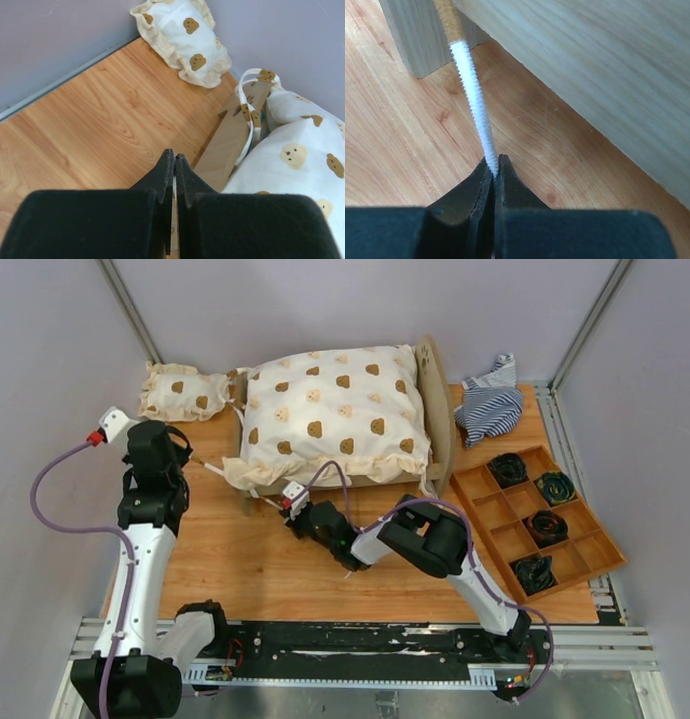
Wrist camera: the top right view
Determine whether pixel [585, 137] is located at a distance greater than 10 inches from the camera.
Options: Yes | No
No
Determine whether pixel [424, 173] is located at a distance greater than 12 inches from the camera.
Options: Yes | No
No
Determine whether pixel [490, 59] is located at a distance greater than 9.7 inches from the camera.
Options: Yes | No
No
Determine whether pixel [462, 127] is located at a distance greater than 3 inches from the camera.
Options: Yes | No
Yes
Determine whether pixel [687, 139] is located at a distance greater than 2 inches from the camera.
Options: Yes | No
Yes
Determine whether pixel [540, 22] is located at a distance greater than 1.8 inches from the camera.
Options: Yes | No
Yes
